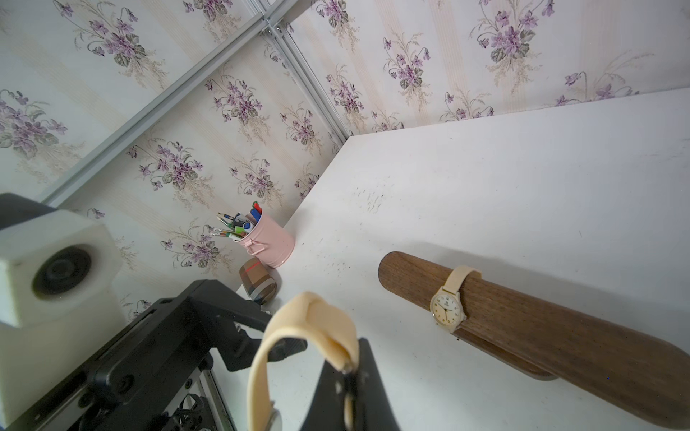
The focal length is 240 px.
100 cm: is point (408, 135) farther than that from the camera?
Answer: no
